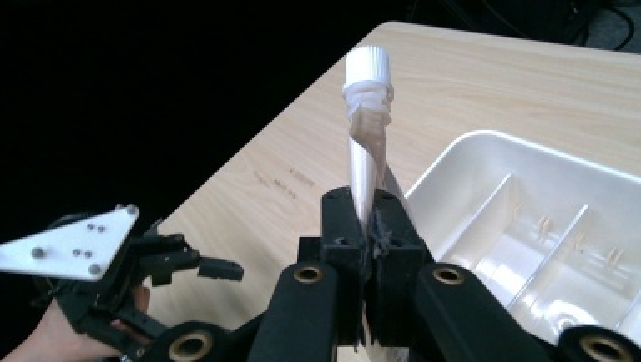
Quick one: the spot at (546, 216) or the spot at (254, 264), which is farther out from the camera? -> The spot at (254, 264) is further.
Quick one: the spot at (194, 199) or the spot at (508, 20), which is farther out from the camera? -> The spot at (508, 20) is further.
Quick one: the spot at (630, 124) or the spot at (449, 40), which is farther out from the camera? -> The spot at (449, 40) is further.
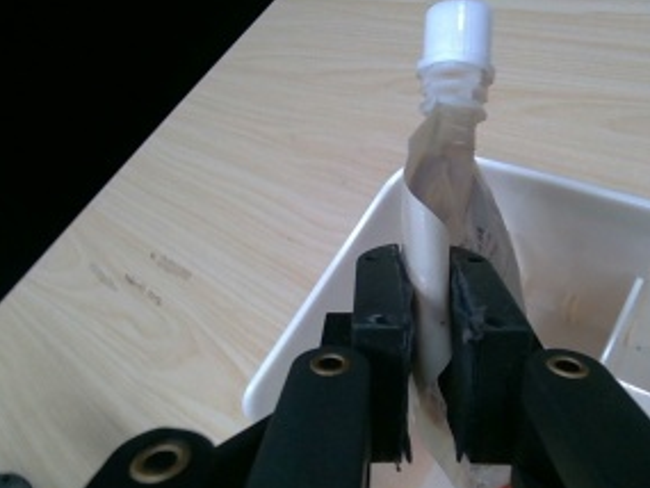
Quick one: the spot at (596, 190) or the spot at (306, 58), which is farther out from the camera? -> The spot at (306, 58) is further.
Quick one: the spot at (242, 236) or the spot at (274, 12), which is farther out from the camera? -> The spot at (274, 12) is further.
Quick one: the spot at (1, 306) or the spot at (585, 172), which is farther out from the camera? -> The spot at (1, 306) is further.
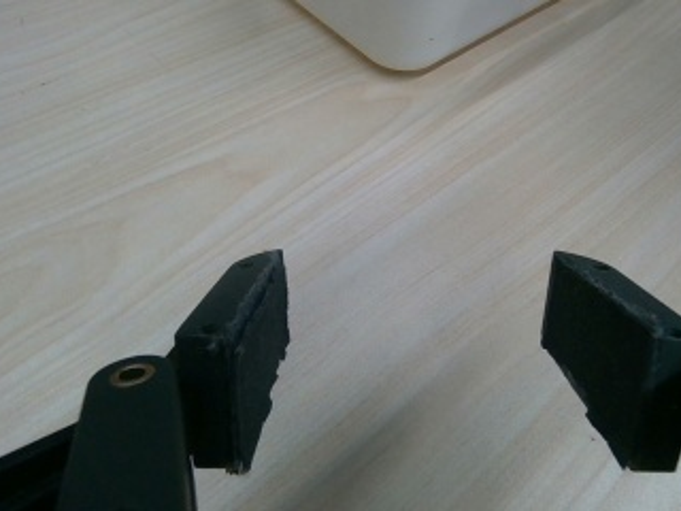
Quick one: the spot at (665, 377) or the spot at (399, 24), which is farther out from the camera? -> The spot at (399, 24) is further.
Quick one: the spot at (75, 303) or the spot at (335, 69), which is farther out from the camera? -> The spot at (335, 69) is further.
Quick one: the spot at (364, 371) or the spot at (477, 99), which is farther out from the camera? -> The spot at (477, 99) is further.
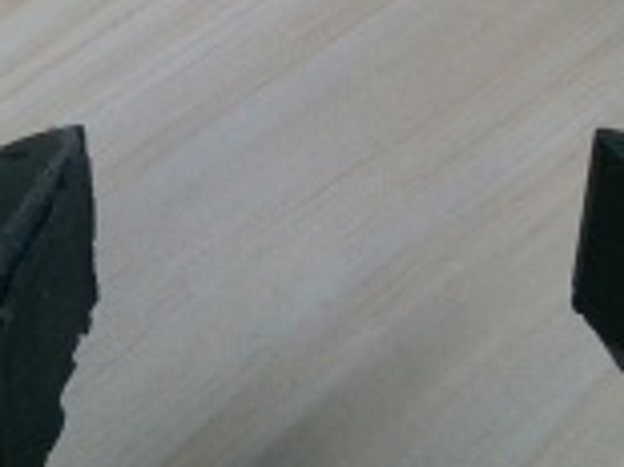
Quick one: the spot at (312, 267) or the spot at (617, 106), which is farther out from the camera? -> The spot at (617, 106) is further.
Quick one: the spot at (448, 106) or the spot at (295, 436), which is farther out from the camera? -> The spot at (448, 106) is further.
